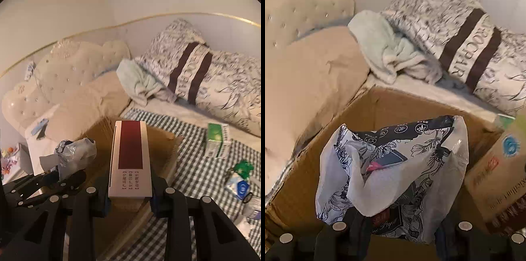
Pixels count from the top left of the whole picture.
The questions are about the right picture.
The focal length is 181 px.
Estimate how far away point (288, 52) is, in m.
0.404
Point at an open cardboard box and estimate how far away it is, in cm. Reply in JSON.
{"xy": [379, 110], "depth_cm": 29.7}
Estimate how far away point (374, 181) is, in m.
0.089
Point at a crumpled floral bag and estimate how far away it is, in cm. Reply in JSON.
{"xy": [396, 168], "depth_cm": 8.9}
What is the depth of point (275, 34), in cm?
68.6
